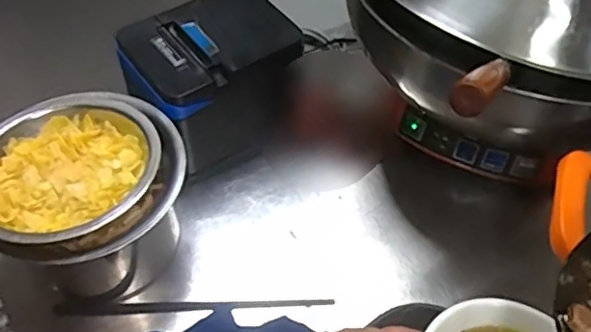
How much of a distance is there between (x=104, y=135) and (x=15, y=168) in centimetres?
8.7

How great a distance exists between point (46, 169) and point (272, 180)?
25.2 centimetres

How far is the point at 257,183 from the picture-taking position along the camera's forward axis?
0.715 m

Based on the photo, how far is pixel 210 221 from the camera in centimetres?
68.2

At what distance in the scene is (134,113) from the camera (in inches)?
24.21

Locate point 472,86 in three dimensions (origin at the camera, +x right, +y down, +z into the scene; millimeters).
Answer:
(111, -50, 374)

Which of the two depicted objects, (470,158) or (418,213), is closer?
(470,158)

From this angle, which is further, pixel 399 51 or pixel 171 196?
pixel 399 51

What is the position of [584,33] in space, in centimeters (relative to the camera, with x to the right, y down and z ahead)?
(26.6, -12.2, 54.7)

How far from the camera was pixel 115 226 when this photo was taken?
1.850ft

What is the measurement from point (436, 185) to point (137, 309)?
38.9 centimetres

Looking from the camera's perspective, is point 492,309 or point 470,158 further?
point 470,158

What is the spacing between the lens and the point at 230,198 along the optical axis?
702 mm

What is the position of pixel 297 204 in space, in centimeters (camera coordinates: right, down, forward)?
(0.3, 4.4, 70.1)

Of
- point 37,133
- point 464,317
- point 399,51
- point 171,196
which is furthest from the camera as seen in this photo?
point 399,51

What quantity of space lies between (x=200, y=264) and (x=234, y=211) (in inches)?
2.95

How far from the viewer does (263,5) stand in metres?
0.647

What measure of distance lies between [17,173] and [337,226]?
0.334 meters

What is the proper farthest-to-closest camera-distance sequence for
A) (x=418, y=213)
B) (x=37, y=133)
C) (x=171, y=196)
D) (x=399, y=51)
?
1. (x=418, y=213)
2. (x=399, y=51)
3. (x=37, y=133)
4. (x=171, y=196)

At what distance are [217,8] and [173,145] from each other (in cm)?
19.0

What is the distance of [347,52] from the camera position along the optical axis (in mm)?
877

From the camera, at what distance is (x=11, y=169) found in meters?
0.572

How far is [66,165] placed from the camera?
0.589 metres
